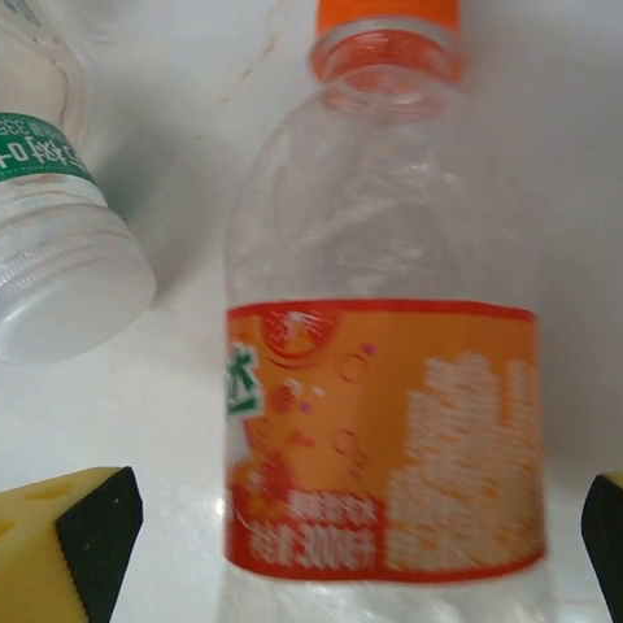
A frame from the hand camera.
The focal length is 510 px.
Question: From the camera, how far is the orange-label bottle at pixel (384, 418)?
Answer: 74 mm

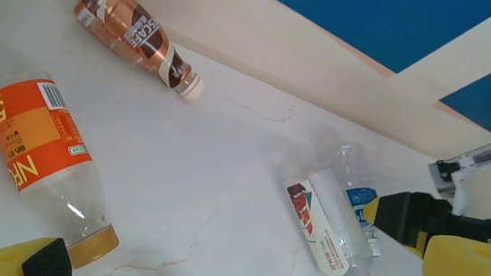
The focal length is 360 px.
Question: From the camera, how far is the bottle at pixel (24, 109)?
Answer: 267 mm

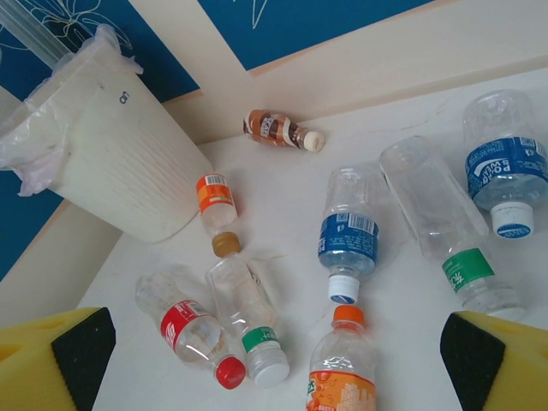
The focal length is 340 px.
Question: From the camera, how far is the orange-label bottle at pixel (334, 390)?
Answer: 274 mm

